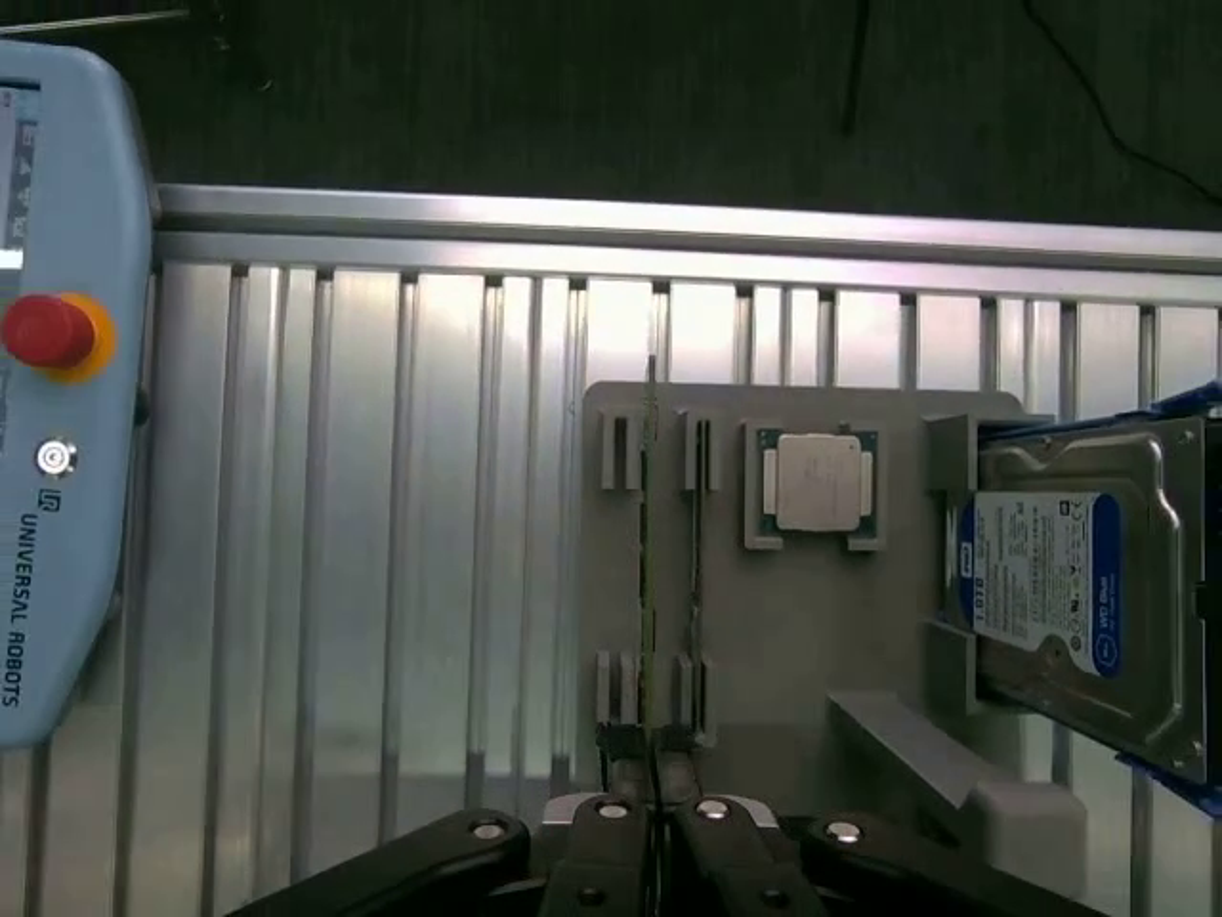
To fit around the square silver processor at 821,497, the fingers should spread 39 mm.
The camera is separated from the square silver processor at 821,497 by 334 mm.
